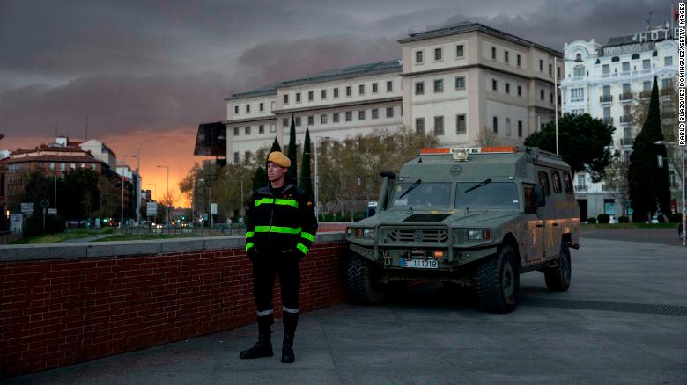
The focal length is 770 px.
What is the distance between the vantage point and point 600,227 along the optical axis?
64.2 meters

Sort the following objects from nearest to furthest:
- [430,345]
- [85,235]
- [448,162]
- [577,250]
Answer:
[430,345] < [448,162] < [577,250] < [85,235]

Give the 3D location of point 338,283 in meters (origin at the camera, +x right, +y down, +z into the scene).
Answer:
(-0.08, 1.46, 12.44)

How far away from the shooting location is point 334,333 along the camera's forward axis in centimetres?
953

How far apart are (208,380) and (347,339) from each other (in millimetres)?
2525

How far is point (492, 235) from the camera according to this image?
35.5 ft

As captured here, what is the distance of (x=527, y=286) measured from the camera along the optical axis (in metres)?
16.0

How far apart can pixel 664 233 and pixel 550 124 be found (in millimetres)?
25845

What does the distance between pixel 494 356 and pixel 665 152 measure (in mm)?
66691

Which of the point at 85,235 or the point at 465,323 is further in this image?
the point at 85,235

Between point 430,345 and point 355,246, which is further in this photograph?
point 355,246

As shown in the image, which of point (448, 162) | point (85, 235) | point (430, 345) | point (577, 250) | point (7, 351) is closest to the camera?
point (7, 351)

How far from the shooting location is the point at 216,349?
8406mm

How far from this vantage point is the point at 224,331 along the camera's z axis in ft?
31.5

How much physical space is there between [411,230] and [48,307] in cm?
548

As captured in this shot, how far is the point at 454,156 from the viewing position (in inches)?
526

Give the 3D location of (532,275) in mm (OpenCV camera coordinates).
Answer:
(4675, 2060, 19156)

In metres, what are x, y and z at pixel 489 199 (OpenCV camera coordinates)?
(2.35, 0.11, 12.47)

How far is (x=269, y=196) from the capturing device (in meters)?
7.89

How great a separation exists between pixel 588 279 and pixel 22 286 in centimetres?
1383

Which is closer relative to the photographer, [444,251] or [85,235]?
[444,251]

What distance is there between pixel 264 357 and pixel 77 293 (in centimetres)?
196

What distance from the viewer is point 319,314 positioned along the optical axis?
37.0ft
